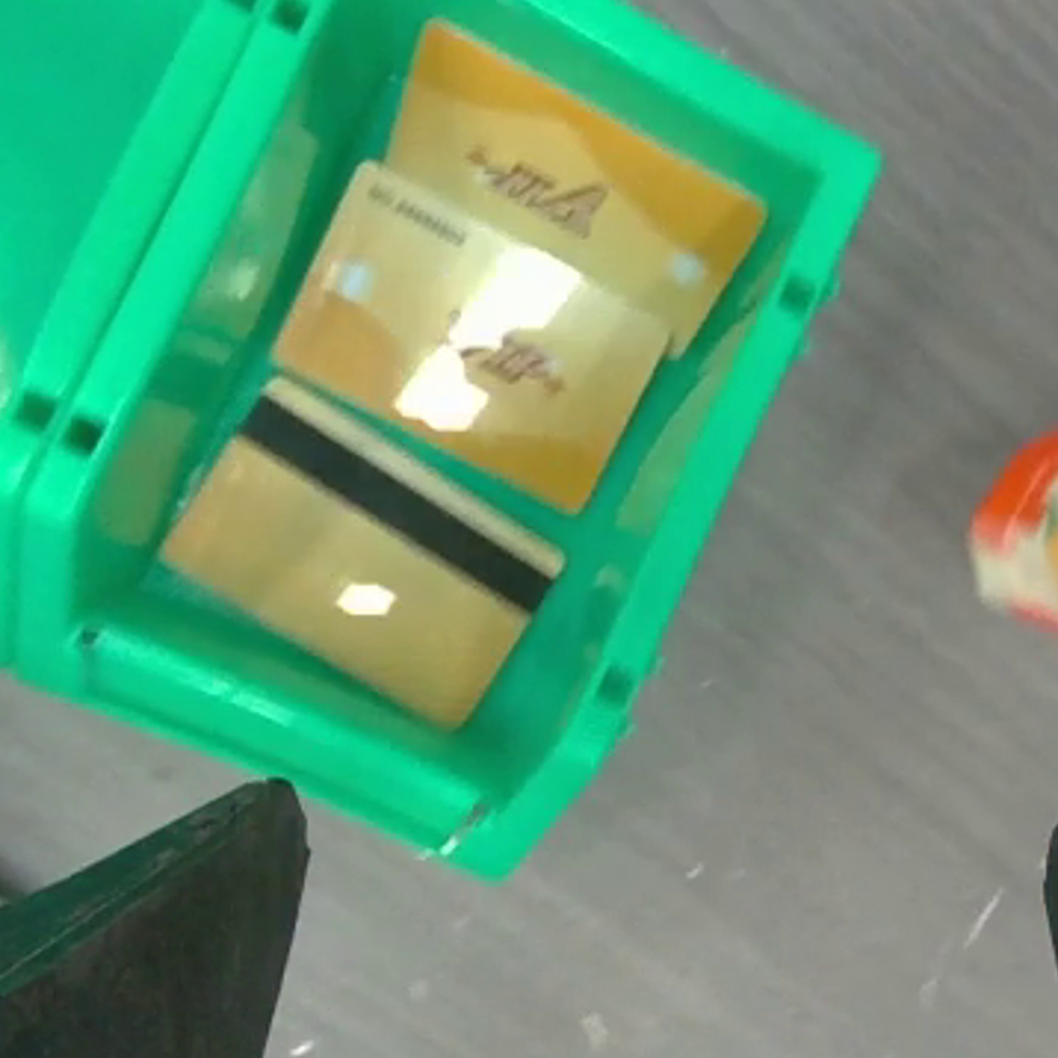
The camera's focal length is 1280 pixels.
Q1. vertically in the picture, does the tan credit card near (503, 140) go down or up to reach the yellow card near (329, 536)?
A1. down

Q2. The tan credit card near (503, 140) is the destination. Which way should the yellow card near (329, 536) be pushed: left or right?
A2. right

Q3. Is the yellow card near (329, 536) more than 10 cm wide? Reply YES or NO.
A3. NO

